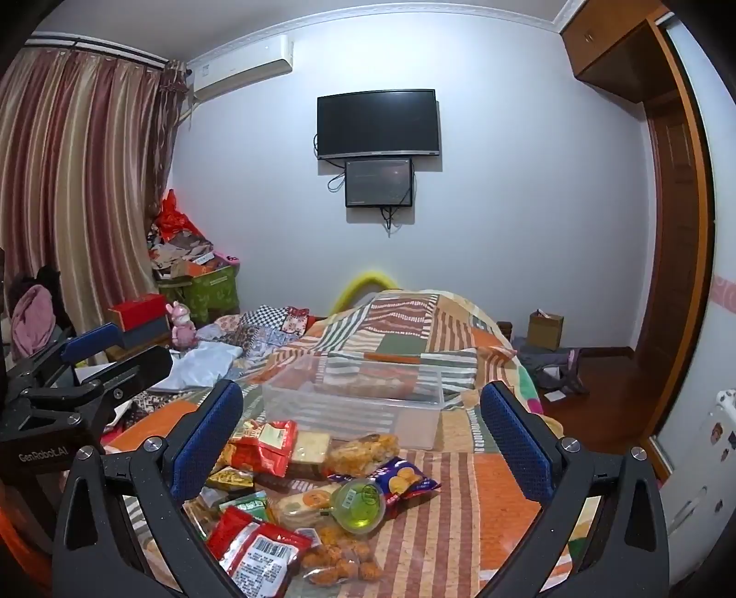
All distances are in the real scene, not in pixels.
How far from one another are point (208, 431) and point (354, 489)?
0.207 metres

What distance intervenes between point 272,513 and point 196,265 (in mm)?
1667

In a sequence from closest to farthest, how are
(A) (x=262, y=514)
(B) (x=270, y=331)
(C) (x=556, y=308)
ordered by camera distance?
(A) (x=262, y=514) → (B) (x=270, y=331) → (C) (x=556, y=308)

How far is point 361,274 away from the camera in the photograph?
177.3 centimetres

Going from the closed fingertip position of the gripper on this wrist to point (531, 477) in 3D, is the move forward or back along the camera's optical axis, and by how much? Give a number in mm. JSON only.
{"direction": "back", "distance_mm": 67}

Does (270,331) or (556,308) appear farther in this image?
(556,308)

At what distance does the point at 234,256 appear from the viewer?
191.1cm

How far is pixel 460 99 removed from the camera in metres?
1.311

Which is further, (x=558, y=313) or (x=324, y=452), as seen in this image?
(x=558, y=313)

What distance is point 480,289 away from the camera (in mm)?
1646

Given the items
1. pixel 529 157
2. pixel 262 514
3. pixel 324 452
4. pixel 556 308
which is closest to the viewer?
pixel 262 514

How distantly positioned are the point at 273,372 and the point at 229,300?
4.730 feet

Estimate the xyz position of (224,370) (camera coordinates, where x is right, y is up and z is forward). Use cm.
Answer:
(-45.4, -22.1, 86.1)

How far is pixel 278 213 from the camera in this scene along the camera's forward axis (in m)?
1.757

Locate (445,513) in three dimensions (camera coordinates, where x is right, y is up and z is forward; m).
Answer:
(0.093, -0.224, 0.236)

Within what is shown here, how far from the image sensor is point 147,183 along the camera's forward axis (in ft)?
5.120

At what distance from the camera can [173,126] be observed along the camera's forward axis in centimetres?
157.8

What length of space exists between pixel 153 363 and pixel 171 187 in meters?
2.463

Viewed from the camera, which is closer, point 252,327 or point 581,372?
point 252,327

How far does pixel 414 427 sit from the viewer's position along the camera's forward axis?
0.348m

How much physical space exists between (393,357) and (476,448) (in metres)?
0.275

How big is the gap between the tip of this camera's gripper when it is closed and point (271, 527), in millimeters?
193

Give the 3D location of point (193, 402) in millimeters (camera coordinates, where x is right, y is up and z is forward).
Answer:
(-305, -179, 436)

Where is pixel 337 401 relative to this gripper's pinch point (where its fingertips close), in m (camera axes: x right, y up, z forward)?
(-0.030, -0.092, 0.234)

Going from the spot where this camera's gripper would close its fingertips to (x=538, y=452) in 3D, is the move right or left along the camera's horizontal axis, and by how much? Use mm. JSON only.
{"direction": "right", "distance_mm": 52}

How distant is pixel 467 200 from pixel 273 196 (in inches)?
48.36

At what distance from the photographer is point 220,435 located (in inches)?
3.26
